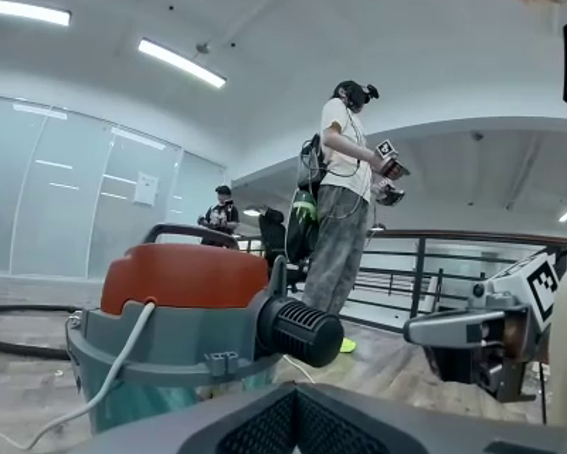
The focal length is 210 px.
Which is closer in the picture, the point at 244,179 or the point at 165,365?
the point at 165,365

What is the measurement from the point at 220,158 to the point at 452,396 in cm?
477.2

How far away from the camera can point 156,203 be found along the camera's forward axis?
3.435 m

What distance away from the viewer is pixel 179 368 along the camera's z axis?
6.23 inches

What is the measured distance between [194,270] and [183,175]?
413.1 centimetres

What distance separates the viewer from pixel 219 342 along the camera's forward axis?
7.24 inches

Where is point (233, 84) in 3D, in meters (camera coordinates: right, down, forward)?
(-0.951, -2.734, 3.836)

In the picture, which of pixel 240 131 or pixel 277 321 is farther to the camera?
pixel 240 131

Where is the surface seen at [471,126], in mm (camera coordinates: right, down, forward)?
(1966, -1187, 1818)

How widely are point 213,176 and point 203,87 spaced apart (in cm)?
178.2

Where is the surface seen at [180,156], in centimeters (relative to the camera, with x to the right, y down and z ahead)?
(-186.1, -133.1, 378.2)

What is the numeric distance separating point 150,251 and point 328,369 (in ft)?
3.376

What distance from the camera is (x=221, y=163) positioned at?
14.325ft

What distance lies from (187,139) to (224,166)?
897 millimetres

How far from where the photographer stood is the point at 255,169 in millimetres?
3992

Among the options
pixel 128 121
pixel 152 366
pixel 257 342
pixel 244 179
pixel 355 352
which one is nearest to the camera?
pixel 152 366

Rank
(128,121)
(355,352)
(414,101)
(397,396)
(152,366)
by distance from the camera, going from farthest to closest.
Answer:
(128,121) → (414,101) → (355,352) → (397,396) → (152,366)

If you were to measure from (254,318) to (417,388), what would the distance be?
1028mm

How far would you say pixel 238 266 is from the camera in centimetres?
22.7

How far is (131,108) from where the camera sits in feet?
10.293

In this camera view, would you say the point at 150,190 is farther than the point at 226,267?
Yes

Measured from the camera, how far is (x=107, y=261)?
109.28 inches

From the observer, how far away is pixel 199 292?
0.190m
